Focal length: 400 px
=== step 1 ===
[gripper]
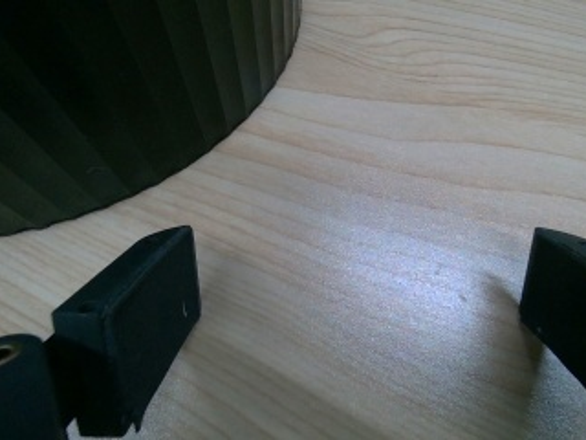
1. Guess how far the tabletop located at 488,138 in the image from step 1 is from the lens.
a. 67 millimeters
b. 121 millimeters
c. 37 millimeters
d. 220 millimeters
b
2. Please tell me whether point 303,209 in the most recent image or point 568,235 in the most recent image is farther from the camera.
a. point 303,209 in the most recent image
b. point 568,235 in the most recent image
a
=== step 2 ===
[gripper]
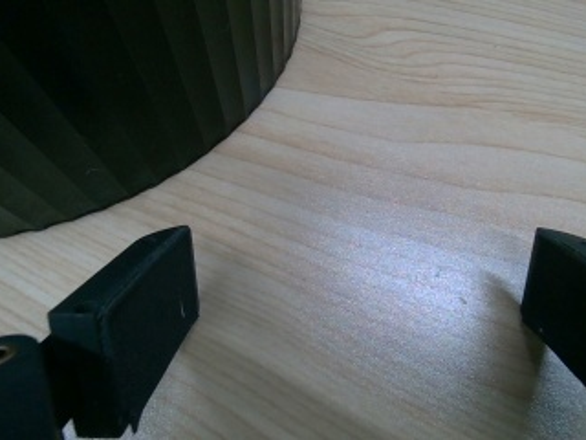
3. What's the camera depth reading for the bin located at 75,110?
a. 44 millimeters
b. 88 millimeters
b
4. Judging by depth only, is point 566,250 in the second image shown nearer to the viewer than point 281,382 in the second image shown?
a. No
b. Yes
b
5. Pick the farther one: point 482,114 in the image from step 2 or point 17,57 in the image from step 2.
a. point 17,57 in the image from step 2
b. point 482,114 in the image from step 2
b
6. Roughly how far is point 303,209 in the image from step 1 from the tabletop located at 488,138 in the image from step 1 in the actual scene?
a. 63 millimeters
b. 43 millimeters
a
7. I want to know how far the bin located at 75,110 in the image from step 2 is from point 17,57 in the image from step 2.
16 millimeters.
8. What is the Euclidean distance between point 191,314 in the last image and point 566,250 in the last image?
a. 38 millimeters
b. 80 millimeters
b
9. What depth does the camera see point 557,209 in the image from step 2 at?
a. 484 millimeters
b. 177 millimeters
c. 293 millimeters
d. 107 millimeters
d
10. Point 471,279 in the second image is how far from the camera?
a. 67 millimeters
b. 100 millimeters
b
